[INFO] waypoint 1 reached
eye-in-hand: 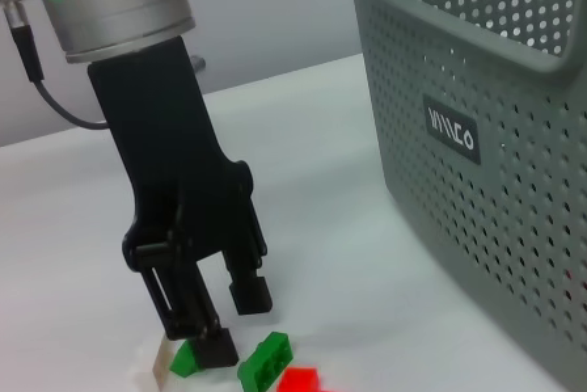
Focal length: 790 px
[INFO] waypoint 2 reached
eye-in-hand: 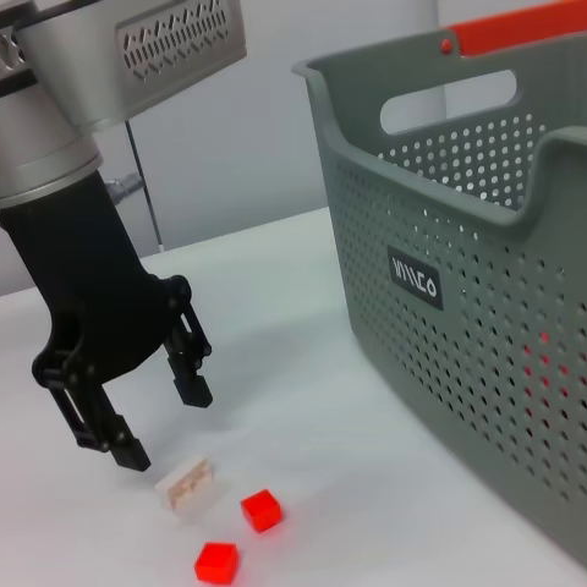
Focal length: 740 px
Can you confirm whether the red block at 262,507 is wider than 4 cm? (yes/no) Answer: No.
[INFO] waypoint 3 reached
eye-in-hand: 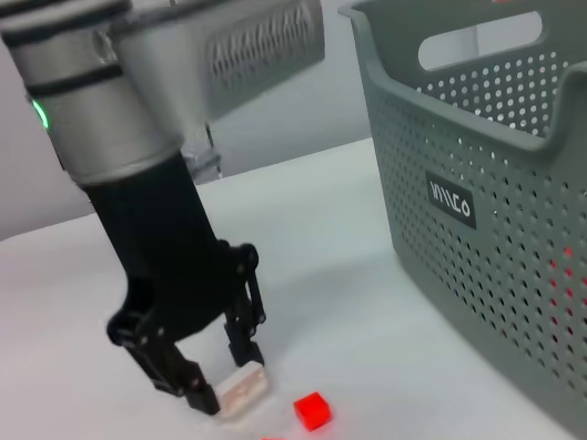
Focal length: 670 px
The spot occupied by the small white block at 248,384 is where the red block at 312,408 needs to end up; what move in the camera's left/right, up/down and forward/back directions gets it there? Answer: Left 4 cm, up 1 cm, forward 3 cm.
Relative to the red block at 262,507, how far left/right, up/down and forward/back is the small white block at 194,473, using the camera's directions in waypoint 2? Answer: Left 4 cm, up 1 cm, forward 4 cm.
